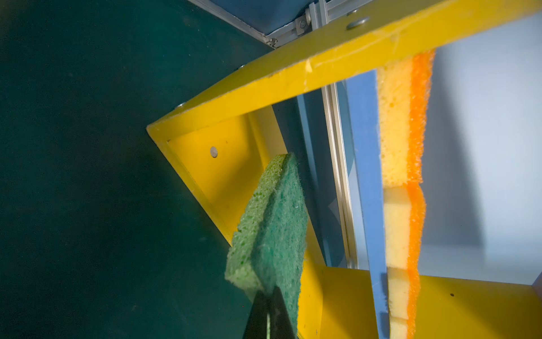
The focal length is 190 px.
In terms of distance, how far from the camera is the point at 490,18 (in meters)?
0.059

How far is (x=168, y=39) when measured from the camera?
0.153 m

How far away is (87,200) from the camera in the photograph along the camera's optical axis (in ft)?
0.343

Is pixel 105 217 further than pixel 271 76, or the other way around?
pixel 105 217

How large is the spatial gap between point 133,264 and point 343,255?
0.584 metres

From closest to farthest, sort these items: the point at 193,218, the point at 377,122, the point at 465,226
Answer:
the point at 377,122 → the point at 193,218 → the point at 465,226

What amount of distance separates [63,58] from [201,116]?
0.242ft

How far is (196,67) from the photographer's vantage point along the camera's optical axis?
176mm

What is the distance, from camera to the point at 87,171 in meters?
0.105

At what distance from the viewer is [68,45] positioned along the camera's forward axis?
10.3cm

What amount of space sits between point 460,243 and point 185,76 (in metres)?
0.645

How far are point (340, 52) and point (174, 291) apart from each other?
0.173 metres

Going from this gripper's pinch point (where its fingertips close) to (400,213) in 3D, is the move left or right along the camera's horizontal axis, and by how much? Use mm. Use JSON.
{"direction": "right", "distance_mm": 83}

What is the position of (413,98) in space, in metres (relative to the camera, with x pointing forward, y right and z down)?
(0.088, 0.068, -0.039)

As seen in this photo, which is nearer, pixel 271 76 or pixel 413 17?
pixel 413 17

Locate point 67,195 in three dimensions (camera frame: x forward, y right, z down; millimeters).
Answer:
(98, -103, 3)

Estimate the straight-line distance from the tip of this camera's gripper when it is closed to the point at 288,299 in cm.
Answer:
2.0

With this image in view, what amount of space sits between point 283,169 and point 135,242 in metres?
0.110

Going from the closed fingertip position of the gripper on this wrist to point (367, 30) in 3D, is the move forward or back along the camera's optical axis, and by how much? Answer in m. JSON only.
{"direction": "back", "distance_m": 0.021}

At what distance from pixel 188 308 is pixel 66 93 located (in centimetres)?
15.4

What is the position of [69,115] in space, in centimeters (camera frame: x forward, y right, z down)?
(10.1, -10.5, -3.6)

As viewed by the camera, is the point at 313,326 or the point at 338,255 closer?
the point at 313,326

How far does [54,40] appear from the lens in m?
0.099

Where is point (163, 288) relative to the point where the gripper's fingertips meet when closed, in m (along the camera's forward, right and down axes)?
(0.043, -0.074, 0.017)

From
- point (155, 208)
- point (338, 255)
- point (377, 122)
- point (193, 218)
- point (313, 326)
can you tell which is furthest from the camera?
point (338, 255)

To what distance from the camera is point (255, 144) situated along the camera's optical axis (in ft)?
0.779

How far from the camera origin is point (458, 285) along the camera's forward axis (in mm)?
394
